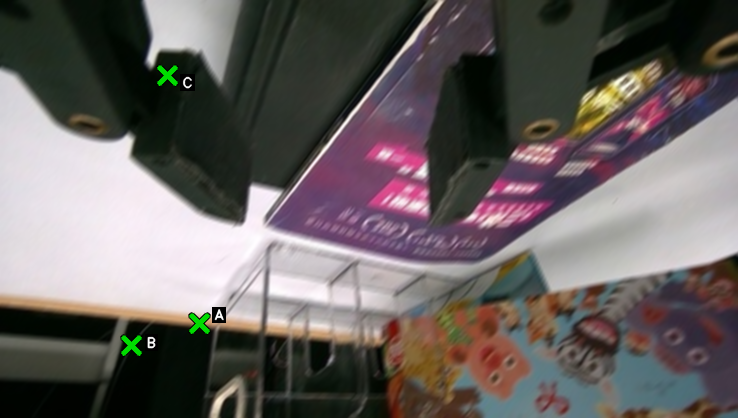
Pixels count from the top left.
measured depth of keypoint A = 449 millimeters.
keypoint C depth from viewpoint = 76 millimeters.
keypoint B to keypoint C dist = 1988 millimeters.
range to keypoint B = 1664 millimeters.
